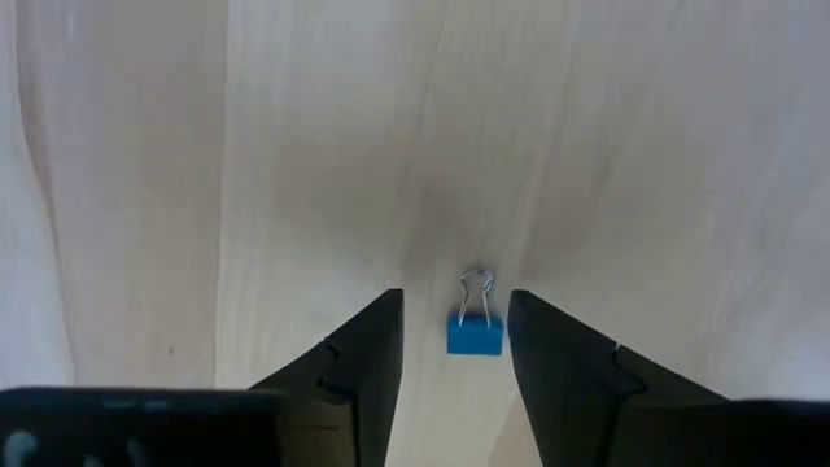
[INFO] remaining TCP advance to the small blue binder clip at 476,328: 0.4in
